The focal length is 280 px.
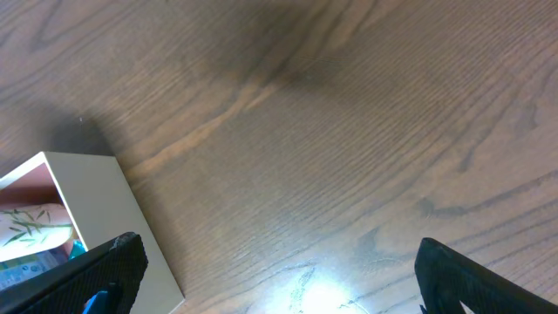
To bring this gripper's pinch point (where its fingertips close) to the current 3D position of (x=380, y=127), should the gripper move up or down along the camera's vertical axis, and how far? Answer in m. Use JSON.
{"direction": "up", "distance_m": 0.064}

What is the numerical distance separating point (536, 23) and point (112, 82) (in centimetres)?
46.8

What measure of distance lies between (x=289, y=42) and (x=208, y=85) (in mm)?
105

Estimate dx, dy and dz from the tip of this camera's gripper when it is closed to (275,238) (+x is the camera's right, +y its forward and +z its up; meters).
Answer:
(0.000, 0.210, -0.054)

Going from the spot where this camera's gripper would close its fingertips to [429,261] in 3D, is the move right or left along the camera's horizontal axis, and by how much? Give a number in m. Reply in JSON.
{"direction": "right", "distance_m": 0.048}

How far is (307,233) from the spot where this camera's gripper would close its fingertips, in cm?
21.3

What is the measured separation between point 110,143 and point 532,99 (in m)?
0.460

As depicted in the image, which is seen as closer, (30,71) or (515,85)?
(515,85)

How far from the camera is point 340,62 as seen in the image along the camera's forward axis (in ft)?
1.001

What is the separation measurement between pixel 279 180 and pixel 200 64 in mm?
164

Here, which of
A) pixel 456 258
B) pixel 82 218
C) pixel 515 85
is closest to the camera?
pixel 456 258

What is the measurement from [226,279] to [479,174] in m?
0.283

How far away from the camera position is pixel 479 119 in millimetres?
278

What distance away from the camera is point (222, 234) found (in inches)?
12.40

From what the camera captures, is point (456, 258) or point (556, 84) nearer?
point (456, 258)

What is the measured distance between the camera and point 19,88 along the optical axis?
0.373 m

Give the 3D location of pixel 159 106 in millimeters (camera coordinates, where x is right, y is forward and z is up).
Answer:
(-139, 337, 59)

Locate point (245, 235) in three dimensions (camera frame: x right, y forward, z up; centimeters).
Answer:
(-3.4, 31.1, -8.7)

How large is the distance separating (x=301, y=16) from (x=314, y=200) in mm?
204

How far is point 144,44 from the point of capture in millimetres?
347

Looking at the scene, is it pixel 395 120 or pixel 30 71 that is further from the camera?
pixel 30 71

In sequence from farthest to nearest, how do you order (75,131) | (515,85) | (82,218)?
(75,131) > (515,85) > (82,218)

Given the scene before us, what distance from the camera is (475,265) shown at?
73 millimetres

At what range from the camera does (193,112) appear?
33.0cm

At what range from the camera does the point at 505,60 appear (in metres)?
0.278

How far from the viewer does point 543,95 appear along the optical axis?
0.270 m

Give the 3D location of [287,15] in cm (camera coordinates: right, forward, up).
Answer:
(1.2, 31.8, 15.9)
